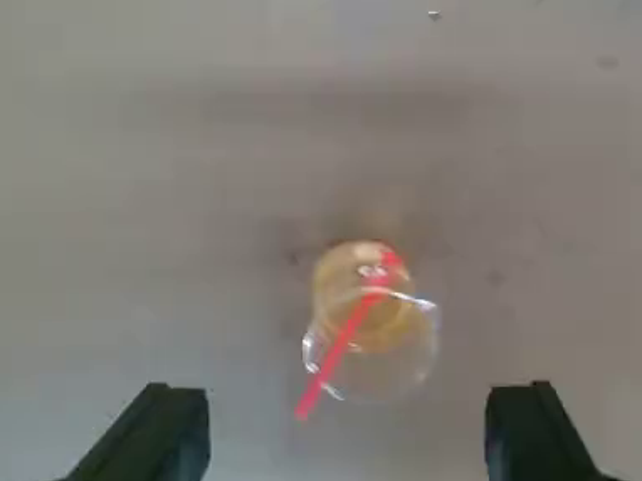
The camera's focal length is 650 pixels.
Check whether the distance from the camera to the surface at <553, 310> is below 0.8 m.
yep
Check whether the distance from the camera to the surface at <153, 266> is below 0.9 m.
yep
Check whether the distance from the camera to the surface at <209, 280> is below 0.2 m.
nope
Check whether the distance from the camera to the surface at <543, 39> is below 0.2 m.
nope
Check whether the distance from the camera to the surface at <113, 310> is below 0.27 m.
nope
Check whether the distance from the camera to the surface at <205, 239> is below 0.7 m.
yep
